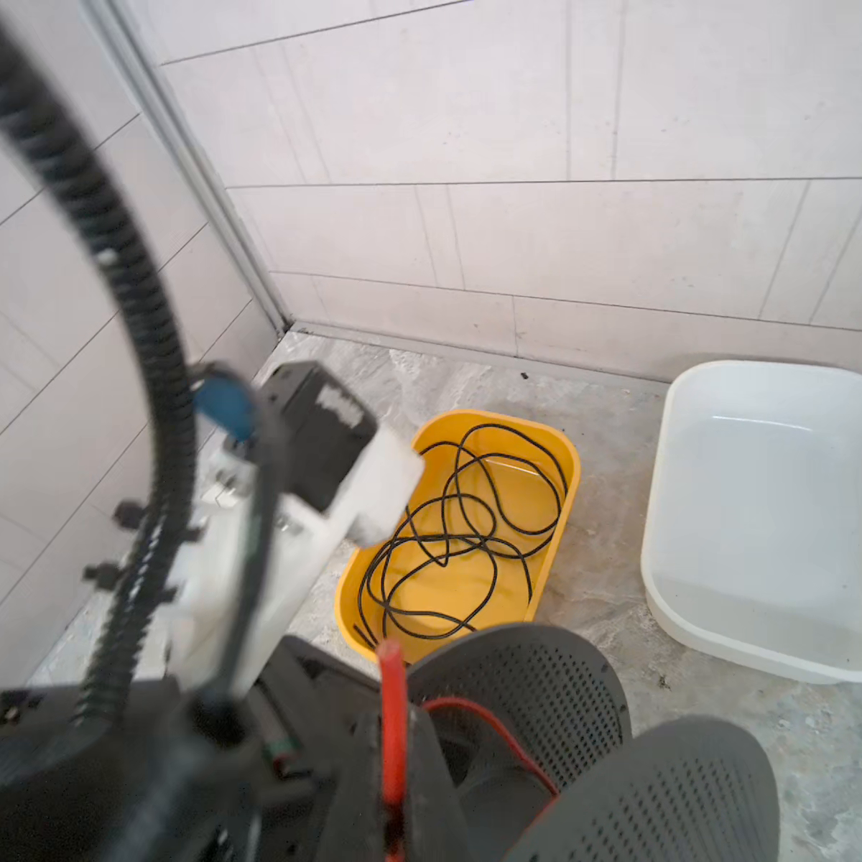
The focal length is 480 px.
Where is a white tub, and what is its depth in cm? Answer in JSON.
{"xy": [784, 540], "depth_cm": 40.3}
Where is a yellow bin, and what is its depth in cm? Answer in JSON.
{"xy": [448, 587], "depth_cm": 46.1}
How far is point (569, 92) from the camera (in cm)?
38.1
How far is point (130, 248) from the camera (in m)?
0.08
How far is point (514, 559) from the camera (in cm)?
45.6
